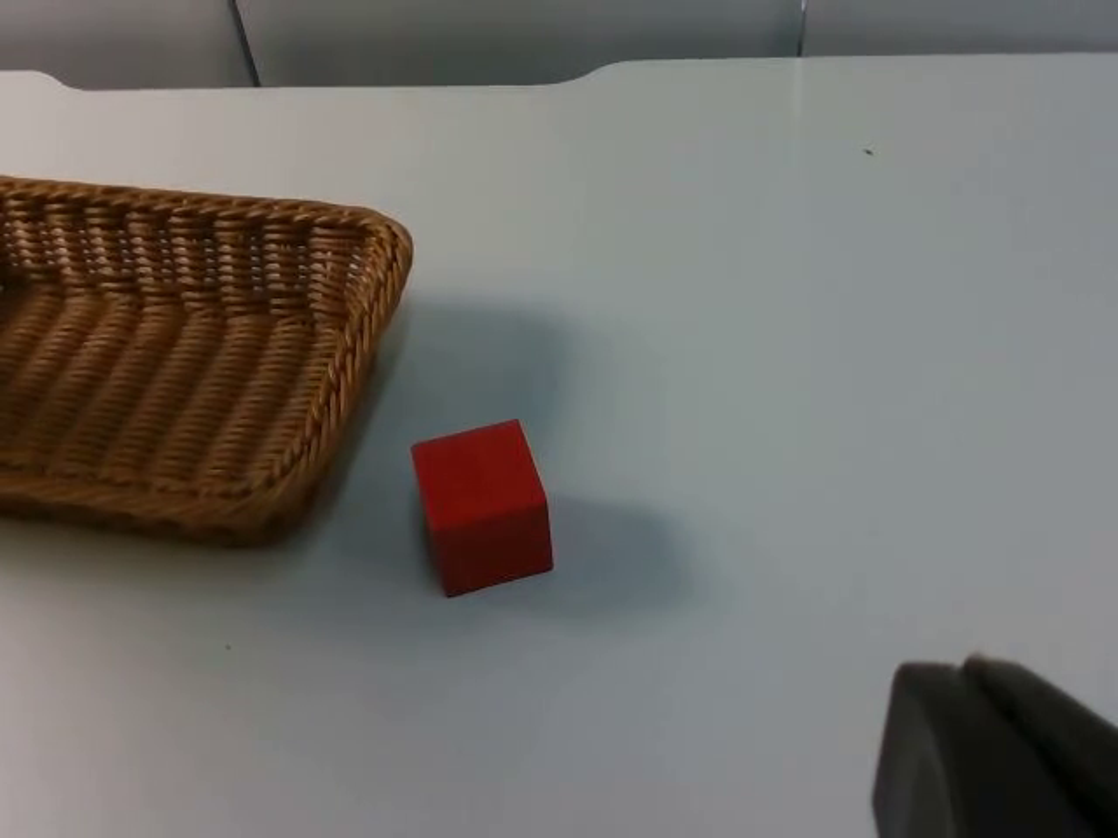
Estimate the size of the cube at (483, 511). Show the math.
Physical size ≈ 6.7 cm
Opposite edges: (464, 432), (501, 582)
Size in pixels = √((501 - 464)² + (582 - 432)²) = 154 px
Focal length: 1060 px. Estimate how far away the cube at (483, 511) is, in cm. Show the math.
Depth = focal length × physical size / size in pixels = 1060 × 6.7 / 154 = 46.1 cm
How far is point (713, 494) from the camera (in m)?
0.499
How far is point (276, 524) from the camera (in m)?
0.482
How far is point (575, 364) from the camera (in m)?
0.564
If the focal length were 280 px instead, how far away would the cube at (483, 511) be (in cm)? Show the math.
Depth = focal length × physical size / size in pixels = 280 × 6.7 / 154 = 12.2 cm
